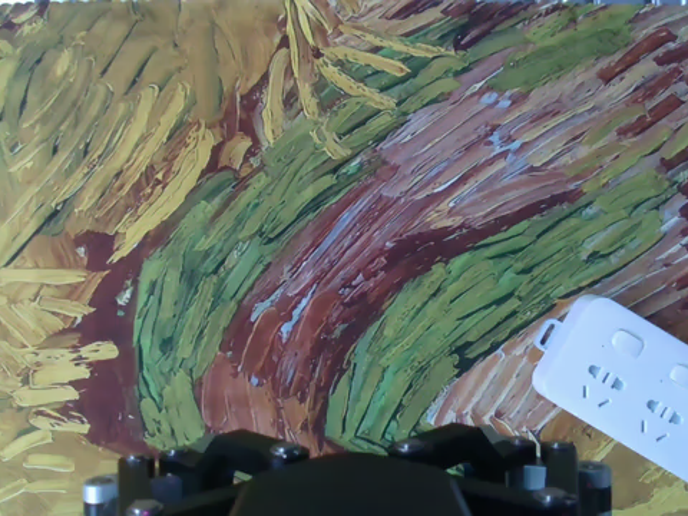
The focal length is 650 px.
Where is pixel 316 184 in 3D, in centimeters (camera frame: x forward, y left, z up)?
(41.6, 1.8, 4.7)

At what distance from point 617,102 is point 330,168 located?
0.625 ft

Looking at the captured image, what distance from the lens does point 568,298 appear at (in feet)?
1.369

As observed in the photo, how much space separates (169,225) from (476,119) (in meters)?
0.208

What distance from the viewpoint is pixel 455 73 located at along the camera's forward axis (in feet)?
1.360

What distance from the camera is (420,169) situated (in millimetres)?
415

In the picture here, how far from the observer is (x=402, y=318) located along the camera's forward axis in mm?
416

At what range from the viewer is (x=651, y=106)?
0.416 metres

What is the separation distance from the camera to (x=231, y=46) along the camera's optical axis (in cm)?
41.5

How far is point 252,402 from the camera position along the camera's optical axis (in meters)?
0.417

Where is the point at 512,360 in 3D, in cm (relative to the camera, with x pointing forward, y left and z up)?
(41.8, -10.9, -6.6)

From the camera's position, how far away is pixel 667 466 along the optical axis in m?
0.390

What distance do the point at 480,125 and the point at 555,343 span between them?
14.6 centimetres

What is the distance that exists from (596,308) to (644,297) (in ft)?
0.166

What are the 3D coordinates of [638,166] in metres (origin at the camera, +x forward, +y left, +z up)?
(0.417, -0.191, 0.059)

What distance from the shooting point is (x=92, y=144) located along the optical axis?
1.363 ft

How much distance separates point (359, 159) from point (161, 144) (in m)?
0.126

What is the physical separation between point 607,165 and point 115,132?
0.316 m
